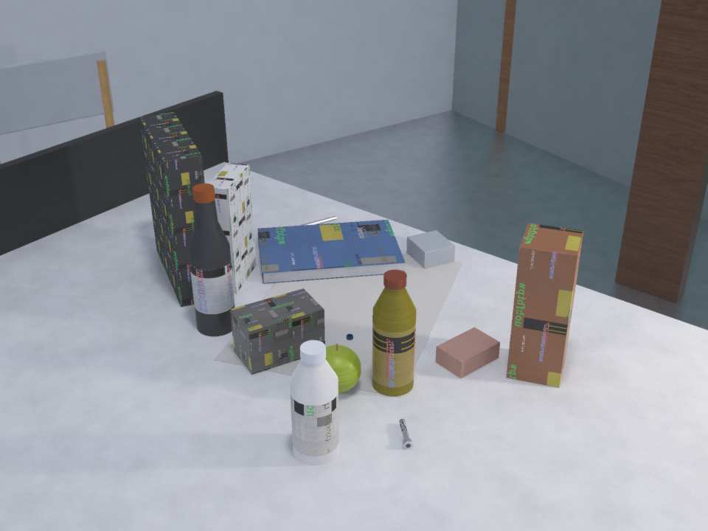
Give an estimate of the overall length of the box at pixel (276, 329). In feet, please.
0.4 ft

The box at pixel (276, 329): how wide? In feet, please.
0.3 ft

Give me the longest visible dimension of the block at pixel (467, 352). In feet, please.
0.3 ft

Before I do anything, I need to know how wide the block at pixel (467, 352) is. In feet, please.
0.2 ft

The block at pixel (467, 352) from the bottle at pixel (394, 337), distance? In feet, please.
0.5 ft

